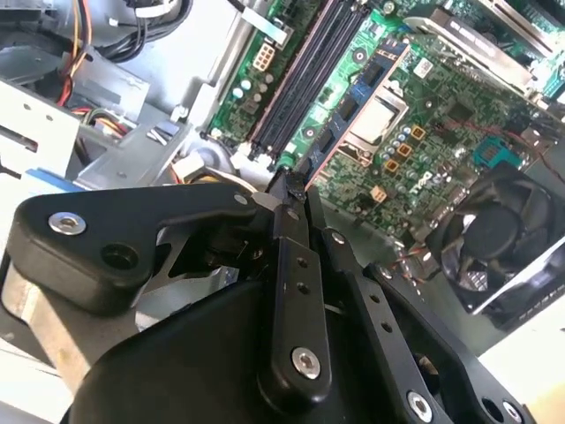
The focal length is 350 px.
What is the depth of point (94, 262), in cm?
6.5
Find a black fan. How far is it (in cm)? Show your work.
Pixel: (508, 239)
Edges: (446, 276), (542, 187)
Span in pixels = √((542 - 446)² + (276 - 187)²) = 131 px
Real span ≈ 9.1 cm
Depth = focal length · real span / span in pixels = 350 · 9.1 / 131 = 24.3 cm
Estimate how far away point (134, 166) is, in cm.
22.4
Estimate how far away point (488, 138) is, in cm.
31.7
